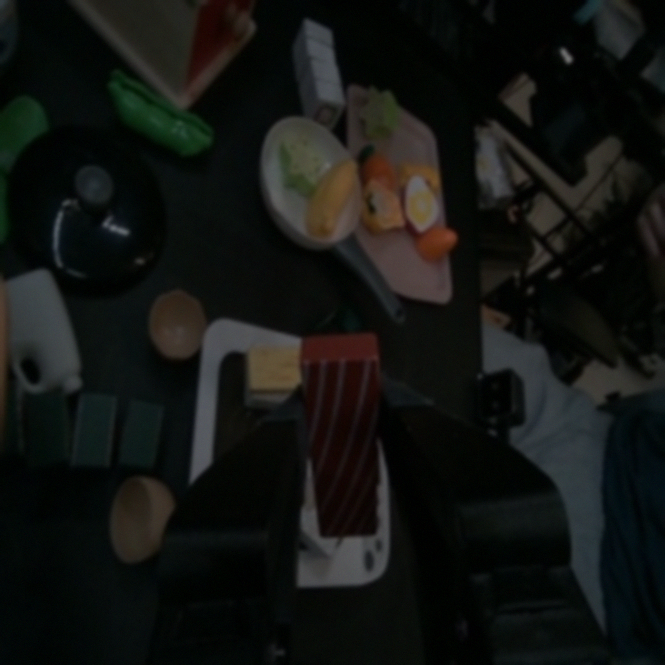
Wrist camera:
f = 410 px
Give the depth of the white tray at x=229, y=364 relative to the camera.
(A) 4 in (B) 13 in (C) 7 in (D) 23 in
B
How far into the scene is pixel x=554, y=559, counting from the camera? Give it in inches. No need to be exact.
3 in
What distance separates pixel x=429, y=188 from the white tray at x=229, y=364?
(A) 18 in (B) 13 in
B
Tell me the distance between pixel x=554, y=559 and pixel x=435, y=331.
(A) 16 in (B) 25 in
A
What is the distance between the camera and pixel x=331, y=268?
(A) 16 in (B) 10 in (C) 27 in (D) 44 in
A
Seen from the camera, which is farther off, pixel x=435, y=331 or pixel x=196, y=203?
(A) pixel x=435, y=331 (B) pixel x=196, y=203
A
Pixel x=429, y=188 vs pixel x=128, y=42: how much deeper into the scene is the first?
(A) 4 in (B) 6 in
B
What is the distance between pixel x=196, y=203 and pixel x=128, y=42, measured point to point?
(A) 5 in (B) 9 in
A
